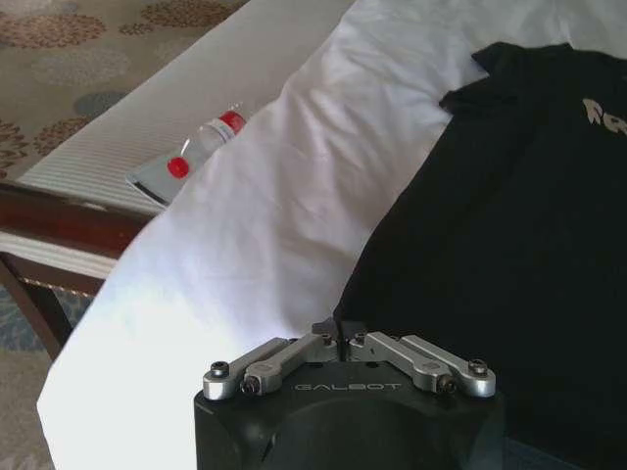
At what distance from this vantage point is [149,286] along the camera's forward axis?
0.276 m

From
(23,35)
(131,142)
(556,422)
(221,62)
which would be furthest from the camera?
(23,35)

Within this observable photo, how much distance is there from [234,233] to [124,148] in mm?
503

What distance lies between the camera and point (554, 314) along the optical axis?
0.286 meters

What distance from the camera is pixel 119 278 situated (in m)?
0.283

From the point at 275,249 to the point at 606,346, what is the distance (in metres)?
0.250

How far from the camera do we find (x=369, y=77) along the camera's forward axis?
0.513 meters

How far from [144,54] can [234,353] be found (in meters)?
2.216

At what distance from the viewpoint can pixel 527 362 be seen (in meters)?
0.263

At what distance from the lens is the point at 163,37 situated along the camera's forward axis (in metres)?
2.173

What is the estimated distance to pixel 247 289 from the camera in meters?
0.271

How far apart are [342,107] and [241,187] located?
18.5cm

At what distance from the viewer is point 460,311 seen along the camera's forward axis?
0.289m

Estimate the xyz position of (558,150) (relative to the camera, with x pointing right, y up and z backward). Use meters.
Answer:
(0.263, 0.097, -0.413)

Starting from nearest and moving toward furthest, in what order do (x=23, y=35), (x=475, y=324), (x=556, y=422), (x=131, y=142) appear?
(x=556, y=422) → (x=475, y=324) → (x=131, y=142) → (x=23, y=35)

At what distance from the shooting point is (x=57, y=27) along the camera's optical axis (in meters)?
2.177

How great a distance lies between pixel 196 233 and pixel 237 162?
96 millimetres

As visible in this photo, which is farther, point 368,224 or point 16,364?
point 16,364

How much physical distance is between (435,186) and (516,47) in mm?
377

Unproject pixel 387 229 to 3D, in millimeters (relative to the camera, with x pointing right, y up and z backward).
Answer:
(62, 9, -331)

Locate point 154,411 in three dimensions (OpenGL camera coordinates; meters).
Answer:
(-0.105, -0.112, -0.250)

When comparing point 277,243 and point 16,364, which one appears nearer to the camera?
point 277,243

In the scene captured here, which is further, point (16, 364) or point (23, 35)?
point (23, 35)
